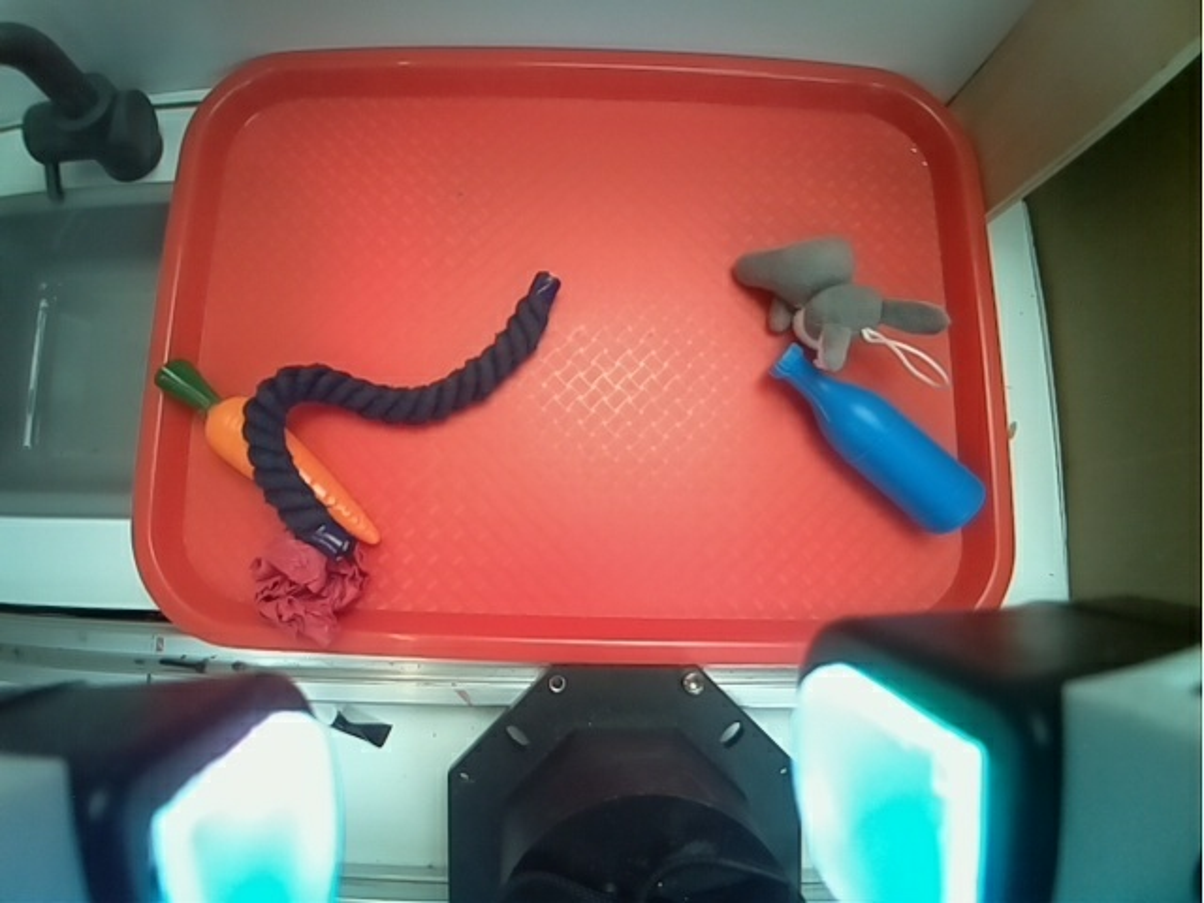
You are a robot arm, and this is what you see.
Estimate the light blue bottle's real width, not how big it looks in the image. (Unit: cm) No need to be exact. Digits only.
Answer:
3
camera to the light blue bottle distance pls
(Unit: cm) No need to be exact. Digits only.
Answer:
27
Checking: how far is the grey plush toy from my camera right now? (Unit: cm) No need to be exact. Digits only.
Answer:
28
